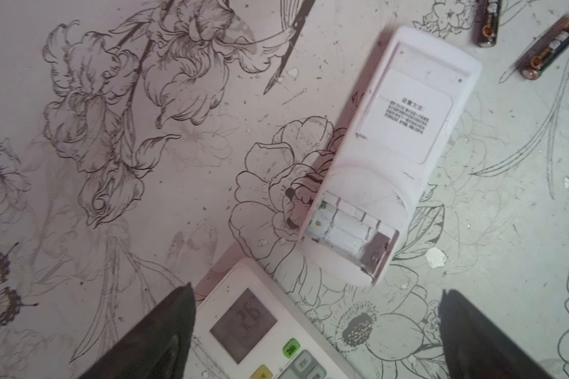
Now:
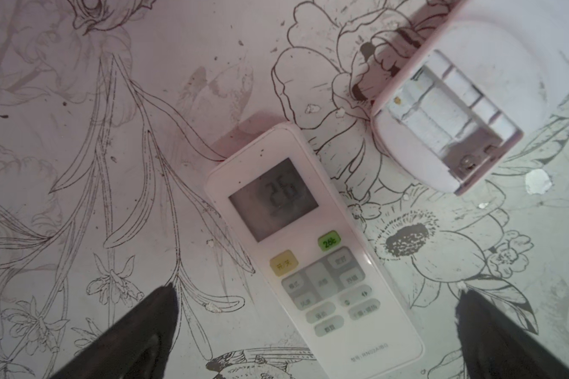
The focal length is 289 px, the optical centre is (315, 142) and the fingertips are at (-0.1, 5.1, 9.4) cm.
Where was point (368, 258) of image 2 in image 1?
[325, 355]
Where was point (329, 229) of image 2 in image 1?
[289, 338]
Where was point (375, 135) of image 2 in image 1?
[307, 254]
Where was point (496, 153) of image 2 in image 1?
[389, 248]
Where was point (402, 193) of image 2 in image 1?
[343, 291]
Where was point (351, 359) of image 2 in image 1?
out of view
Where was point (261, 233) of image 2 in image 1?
[239, 355]
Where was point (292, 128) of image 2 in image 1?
[247, 264]
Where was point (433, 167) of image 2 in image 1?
[349, 269]
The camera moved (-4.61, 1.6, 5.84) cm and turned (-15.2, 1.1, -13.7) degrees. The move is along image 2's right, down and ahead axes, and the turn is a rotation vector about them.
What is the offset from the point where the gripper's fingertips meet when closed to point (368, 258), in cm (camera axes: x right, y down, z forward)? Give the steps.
Match in image 1: (325, 355)
Lens distortion: small
With the camera's turn undone = (325, 355) rotated by (15.2, -1.1, 13.7) degrees = (283, 251)
Shift in x = 283 − 368 = -85 px
Pixels from centre = 283 − 315 = -32 px
Depth = (focal length × move right − pixels from centre × move ahead) ÷ shift = (289 × (-4.61) − (-32) × 5.84) ÷ (-85) = (-1332.29 − (-186.88)) ÷ (-85) = -1145.41 ÷ (-85) = 13.5 cm
Right of the camera ≈ 2.5 cm
Down from the camera ≈ 5.1 cm
Offset = (right, down, depth) − fingertips = (2.5, 5.1, 13.5) − (-0.1, 5.1, 9.4) = (2.6, 0.0, 4.1) cm
Between the fingers? no
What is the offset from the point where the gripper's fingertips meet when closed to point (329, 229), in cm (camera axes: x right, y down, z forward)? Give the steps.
Match in image 1: (289, 338)
Lens distortion: small
With the camera's turn undone = (289, 338) rotated by (15.2, -1.1, 13.7) degrees = (255, 232)
Shift in x = 255 − 329 = -74 px
Pixels from centre = 255 − 315 = -60 px
Depth = (focal length × move right − pixels from centre × move ahead) ÷ shift = (289 × (-4.61) − (-60) × 5.84) ÷ (-74) = (-1332.29 − (-350.4)) ÷ (-74) = -981.89 ÷ (-74) = 13.3 cm
Right of the camera ≈ 0.7 cm
Down from the camera ≈ 3.8 cm
Offset = (right, down, depth) − fingertips = (0.7, 3.8, 13.3) − (-0.1, 5.1, 9.4) = (0.8, -1.3, 3.9) cm
Between the fingers? no
